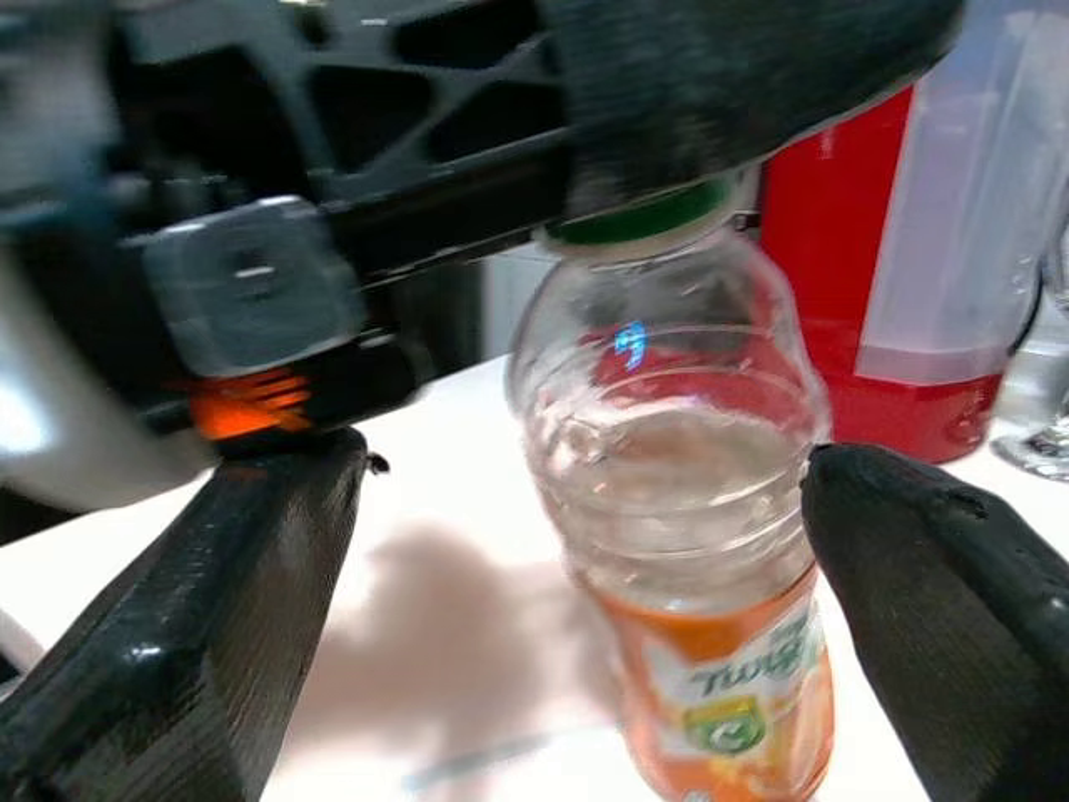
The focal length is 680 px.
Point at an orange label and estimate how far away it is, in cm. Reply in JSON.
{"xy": [729, 717], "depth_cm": 15.7}
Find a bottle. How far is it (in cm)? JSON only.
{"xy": [670, 401], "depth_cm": 12.4}
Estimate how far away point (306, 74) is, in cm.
7.0
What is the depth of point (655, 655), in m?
0.150
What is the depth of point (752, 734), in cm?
16.0
